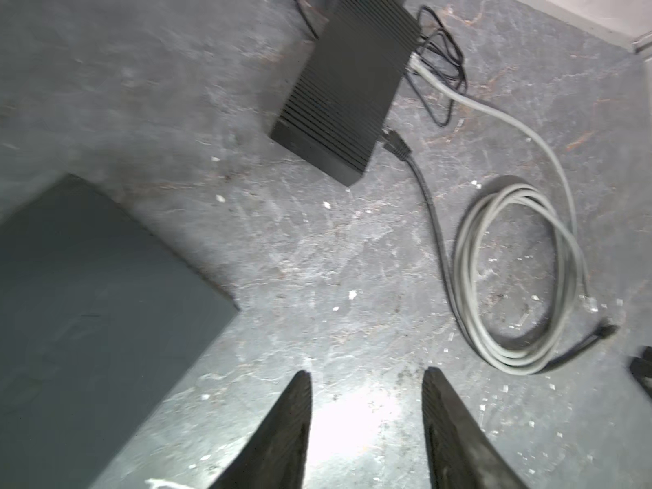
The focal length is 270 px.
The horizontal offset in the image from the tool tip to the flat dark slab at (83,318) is 5.3in left.
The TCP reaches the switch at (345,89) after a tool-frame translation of 0.5in left, 3.4in up and 6.0in forward.
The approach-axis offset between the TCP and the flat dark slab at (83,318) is 1.5in.
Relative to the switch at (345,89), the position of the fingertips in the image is lower.
